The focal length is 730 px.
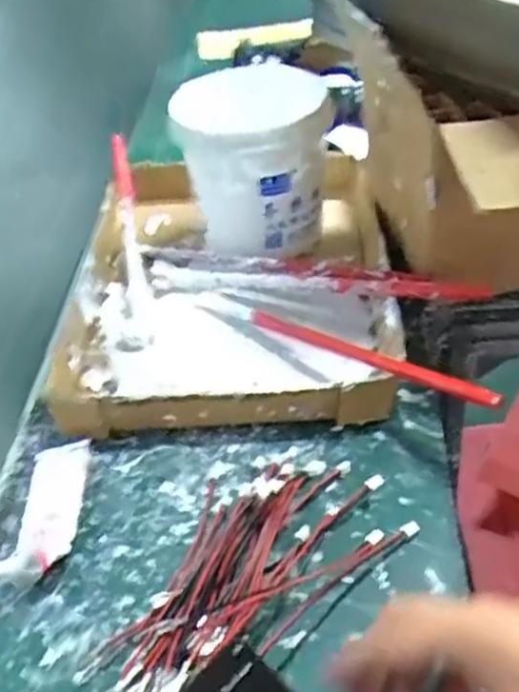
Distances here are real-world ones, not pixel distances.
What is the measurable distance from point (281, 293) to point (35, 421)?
20.4cm

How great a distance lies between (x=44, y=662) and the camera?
376 mm

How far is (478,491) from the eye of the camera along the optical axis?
0.95 metres

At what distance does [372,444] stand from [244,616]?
5.60 inches

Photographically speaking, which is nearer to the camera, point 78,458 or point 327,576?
point 327,576

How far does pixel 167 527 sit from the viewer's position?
0.43 m

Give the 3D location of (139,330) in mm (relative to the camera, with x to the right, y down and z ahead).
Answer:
(-93, -11, 575)

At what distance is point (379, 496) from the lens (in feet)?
1.40

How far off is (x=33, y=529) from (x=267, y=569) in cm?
14.3

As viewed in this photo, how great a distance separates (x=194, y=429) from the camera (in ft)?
1.58

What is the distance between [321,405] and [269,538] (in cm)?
9.7

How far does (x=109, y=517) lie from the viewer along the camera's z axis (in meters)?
0.44

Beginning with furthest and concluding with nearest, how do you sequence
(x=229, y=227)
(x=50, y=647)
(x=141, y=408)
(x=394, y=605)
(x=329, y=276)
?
(x=229, y=227) → (x=329, y=276) → (x=141, y=408) → (x=50, y=647) → (x=394, y=605)

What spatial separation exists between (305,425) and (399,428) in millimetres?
61

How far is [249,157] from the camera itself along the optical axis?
555 mm

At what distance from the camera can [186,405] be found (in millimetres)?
471

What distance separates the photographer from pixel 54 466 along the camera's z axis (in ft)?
1.55

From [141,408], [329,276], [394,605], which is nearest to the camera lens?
[394,605]

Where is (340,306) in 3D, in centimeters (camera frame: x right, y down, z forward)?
(6.0, -2.9, 54.6)

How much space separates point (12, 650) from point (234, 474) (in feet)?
0.52

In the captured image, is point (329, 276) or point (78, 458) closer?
point (78, 458)

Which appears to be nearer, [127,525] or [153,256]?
[127,525]

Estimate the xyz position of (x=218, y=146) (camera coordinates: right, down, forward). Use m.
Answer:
(-0.030, -0.149, 0.559)
